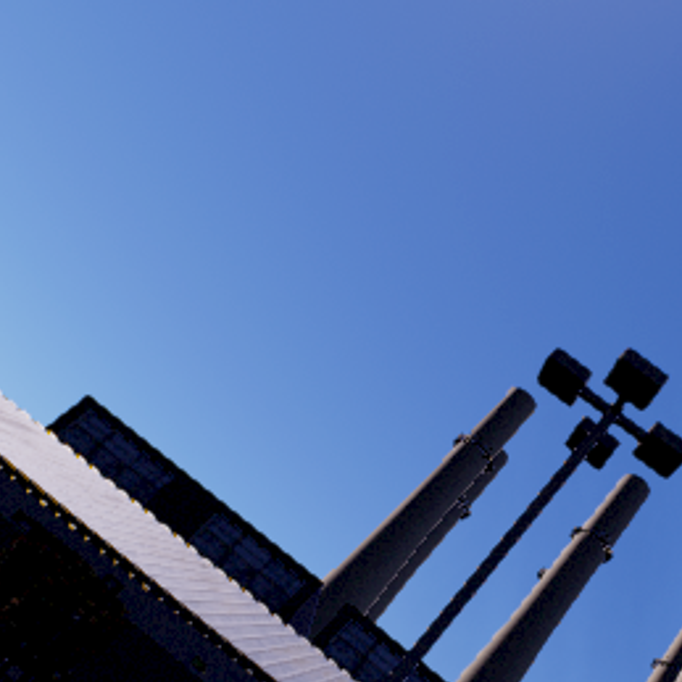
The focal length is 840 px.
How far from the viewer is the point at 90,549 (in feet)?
84.8

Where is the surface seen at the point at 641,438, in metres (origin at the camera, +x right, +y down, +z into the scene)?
(4.31, 1.40, 11.56)

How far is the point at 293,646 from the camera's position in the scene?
2254cm

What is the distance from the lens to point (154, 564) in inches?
814

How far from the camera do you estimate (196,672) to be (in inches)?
936

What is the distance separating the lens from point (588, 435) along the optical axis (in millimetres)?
11461

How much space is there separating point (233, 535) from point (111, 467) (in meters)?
4.88

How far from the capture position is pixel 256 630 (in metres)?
21.4

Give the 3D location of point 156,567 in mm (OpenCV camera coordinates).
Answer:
(-4350, 5588, 20608)

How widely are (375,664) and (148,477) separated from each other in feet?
34.0

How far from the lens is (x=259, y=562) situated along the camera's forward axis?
2914 centimetres

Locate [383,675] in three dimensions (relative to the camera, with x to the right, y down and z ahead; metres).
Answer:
(1.37, 11.31, 26.96)

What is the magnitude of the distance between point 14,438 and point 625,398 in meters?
17.5

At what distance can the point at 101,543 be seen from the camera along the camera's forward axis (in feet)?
64.4

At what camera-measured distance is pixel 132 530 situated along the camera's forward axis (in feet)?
74.6
